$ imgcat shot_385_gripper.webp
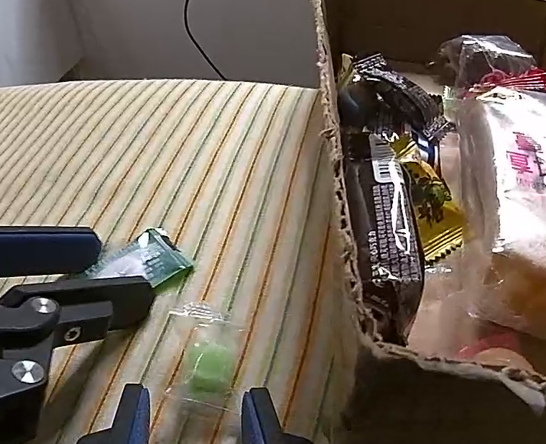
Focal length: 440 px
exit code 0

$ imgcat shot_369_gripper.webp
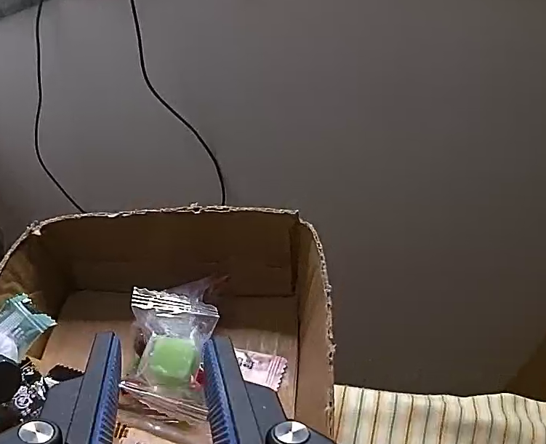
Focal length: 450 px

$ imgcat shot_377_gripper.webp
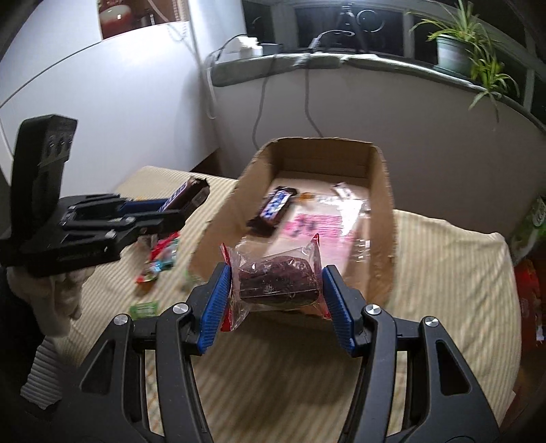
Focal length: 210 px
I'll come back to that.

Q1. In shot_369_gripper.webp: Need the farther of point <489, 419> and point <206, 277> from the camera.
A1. point <206, 277>

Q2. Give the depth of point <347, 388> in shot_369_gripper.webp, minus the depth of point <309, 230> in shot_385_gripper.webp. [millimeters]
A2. 55

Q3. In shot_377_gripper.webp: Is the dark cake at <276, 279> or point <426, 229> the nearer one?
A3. dark cake at <276, 279>

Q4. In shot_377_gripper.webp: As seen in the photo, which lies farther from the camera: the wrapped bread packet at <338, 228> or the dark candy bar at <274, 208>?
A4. dark candy bar

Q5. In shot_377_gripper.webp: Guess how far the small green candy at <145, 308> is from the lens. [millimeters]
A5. 199

